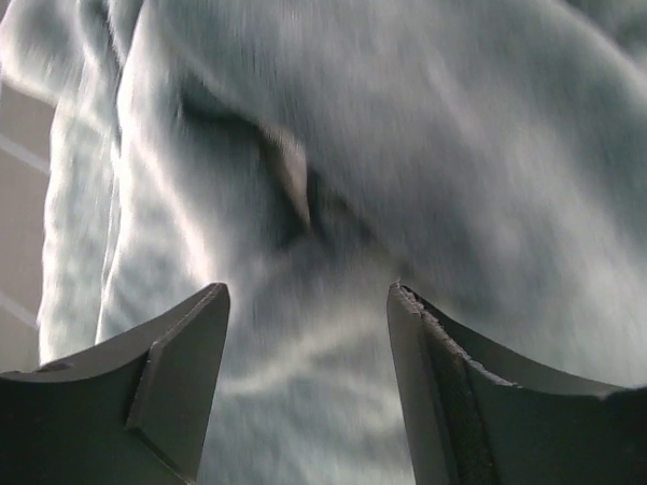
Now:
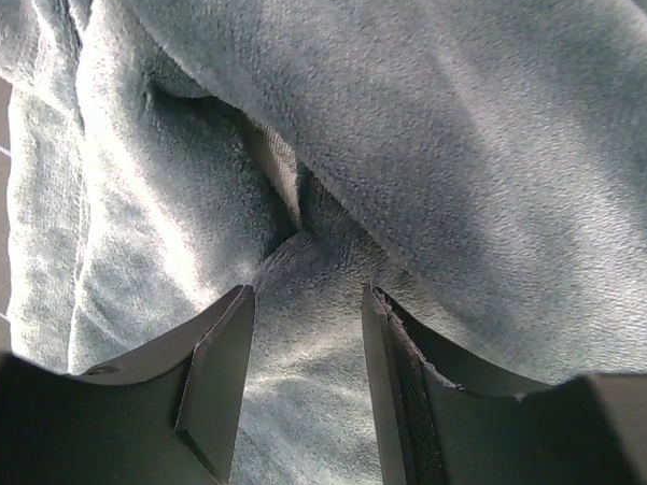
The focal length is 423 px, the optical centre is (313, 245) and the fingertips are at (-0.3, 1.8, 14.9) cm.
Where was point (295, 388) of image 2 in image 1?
[305, 381]
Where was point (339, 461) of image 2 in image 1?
[349, 454]
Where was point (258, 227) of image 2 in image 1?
[272, 229]
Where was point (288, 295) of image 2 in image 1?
[297, 289]
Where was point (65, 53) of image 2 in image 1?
[106, 77]
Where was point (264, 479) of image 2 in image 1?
[274, 474]
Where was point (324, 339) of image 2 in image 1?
[331, 329]
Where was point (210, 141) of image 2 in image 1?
[231, 153]
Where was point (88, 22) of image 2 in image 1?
[128, 50]
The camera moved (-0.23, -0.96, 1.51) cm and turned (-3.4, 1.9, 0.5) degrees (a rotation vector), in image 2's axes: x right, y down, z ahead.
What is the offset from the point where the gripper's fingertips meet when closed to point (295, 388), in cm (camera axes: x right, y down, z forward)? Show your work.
Match in image 1: (305, 381)
Lens distortion: small
Corrected for the turn = (305, 381) rotated by (3.4, -1.9, -0.5) degrees = (292, 354)
Parallax in y = 354 - 388 = -34 px
Pixels from centre = 354 - 245 = 109 px
Depth = (focal length · move down - pixels from centre · move ahead) / parallax = (423 · (-0.96) - 109 · 1.51) / (-34) = (-406.08 - 164.59) / (-34) = -570.67 / (-34) = 16.8 cm
Right of the camera = (x - centre x) · depth / focal length = (295 - 313) · 16.8 / 423 = -0.7 cm
Down from the camera = (y - centre y) · depth / focal length = (388 - 245) · 16.8 / 423 = 5.7 cm
Offset = (right, down, depth) - fingertips = (-0.7, 5.7, 16.8) - (-0.3, 1.8, 14.9) = (-0.4, 3.9, 1.9) cm
Is that point where the fingertips would close? no
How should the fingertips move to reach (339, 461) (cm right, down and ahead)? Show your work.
Match in image 1: (349, 454)
Lens distortion: small
Corrected for the turn = (349, 454) rotated by (3.4, -1.9, -0.5) degrees = (336, 423)
Parallax in y = 423 - 461 = -38 px
Pixels from centre = 423 - 245 = 178 px
Depth = (focal length · move down - pixels from centre · move ahead) / parallax = (423 · (-0.96) - 178 · 1.51) / (-38) = (-406.08 - 268.78) / (-38) = -674.86 / (-38) = 17.8 cm
Right of the camera = (x - centre x) · depth / focal length = (339 - 313) · 17.8 / 423 = 1.1 cm
Down from the camera = (y - centre y) · depth / focal length = (461 - 245) · 17.8 / 423 = 9.1 cm
Offset = (right, down, depth) - fingertips = (1.1, 9.1, 17.8) - (-0.3, 1.8, 14.9) = (1.4, 7.3, 2.9) cm
Is that point where the fingertips would close? no
